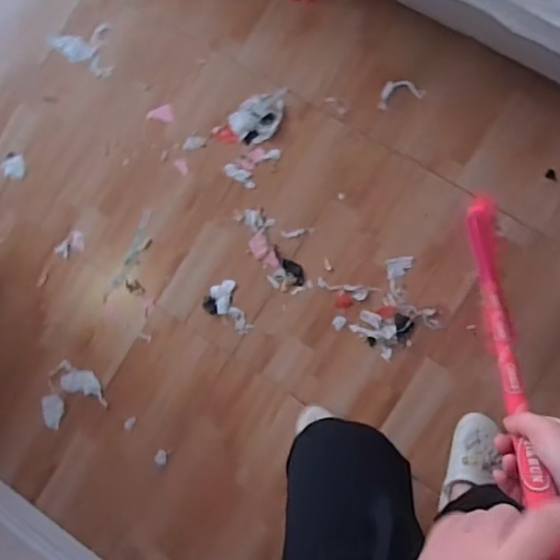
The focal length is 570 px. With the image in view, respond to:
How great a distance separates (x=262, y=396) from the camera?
1289mm

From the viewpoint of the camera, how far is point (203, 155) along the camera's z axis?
1343 millimetres

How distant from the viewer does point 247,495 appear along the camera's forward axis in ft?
4.197

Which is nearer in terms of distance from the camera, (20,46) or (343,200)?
(343,200)

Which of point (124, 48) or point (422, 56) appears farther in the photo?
point (124, 48)

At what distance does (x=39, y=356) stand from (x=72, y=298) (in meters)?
0.162

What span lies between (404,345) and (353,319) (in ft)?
0.417

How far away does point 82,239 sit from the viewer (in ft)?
4.527

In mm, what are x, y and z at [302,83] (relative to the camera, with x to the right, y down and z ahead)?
(52, -451, 1315)

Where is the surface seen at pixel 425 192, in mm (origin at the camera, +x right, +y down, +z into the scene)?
(321, -193, 1252)

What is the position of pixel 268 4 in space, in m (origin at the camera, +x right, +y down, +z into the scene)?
(-0.026, -0.637, 1.328)

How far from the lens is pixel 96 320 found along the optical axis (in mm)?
1371

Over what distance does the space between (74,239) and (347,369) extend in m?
0.724

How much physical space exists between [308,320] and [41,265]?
657 millimetres

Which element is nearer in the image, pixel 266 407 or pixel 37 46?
pixel 266 407

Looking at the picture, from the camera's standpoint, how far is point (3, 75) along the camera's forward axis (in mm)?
1452

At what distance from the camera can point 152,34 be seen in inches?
54.68

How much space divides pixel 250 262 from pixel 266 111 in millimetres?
350

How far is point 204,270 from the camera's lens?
1.334m

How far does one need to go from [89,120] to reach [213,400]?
74.3cm

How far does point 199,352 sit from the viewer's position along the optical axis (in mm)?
1335
